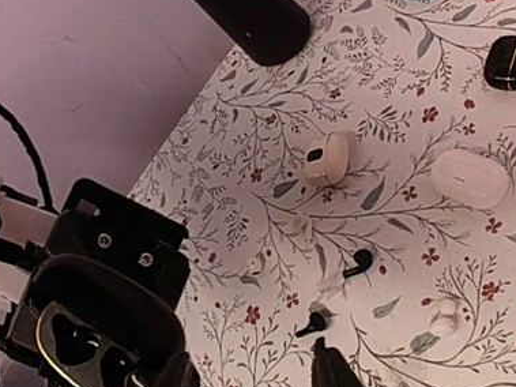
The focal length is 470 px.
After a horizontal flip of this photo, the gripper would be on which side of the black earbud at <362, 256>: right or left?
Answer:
Right.
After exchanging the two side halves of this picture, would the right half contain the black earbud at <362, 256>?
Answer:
No.
